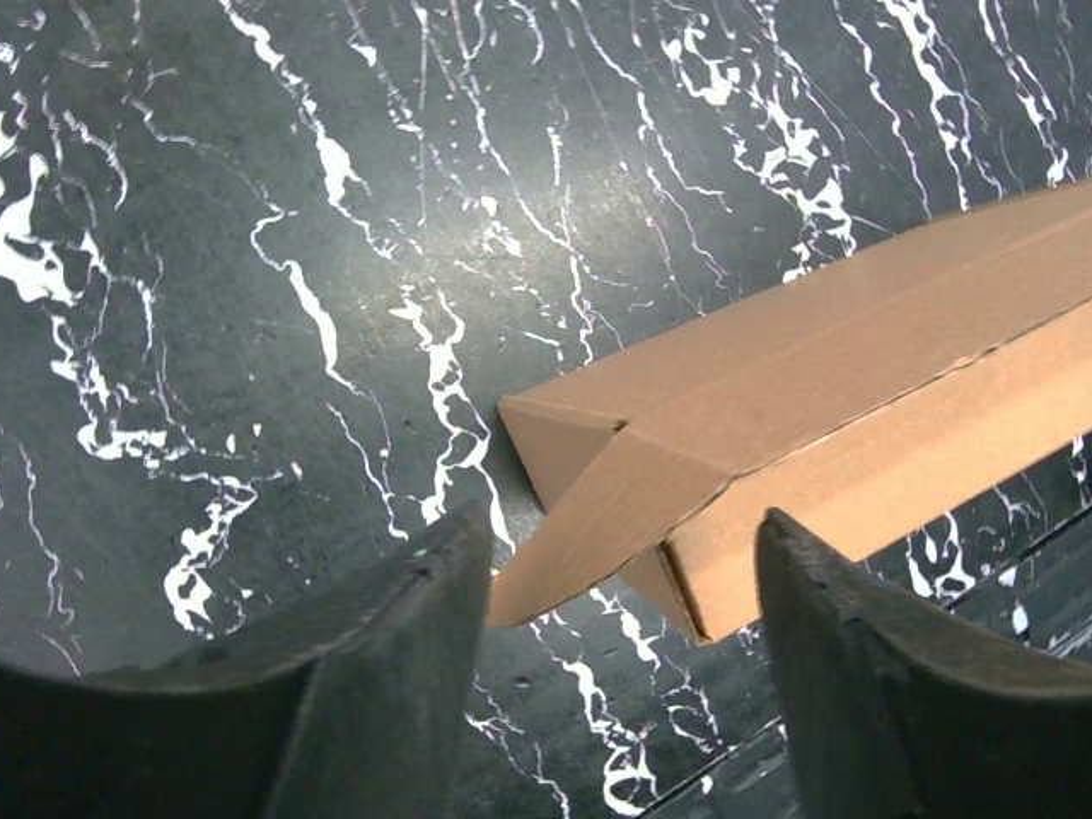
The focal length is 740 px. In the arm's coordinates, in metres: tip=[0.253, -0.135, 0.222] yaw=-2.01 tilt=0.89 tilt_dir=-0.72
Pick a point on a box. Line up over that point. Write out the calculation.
Box: at (859, 396)
Where the gripper would land: (484, 442)
Offset right in the image ≈ 0.065 m
Offset up in the image ≈ 0.022 m
Image right, in the arm's axes = (cos(yaw), sin(yaw)) = (cos(-2.01), sin(-2.01)) = (-0.425, -0.905)
Image up, in the arm's axes = (-sin(yaw), cos(yaw)) = (0.905, -0.425)
Move = offset right * image right + offset up * image up = 0.065 * (-0.425, -0.905) + 0.022 * (0.905, -0.425) = (-0.008, -0.068) m
New position = tip + move = (0.253, -0.135) + (-0.008, -0.068) = (0.245, -0.203) m
Distance to move = sqrt((-0.008)^2 + (-0.068)^2) = 0.068 m
Lined up already (within 0.02 m)? 0.068 >= 0.02, so no
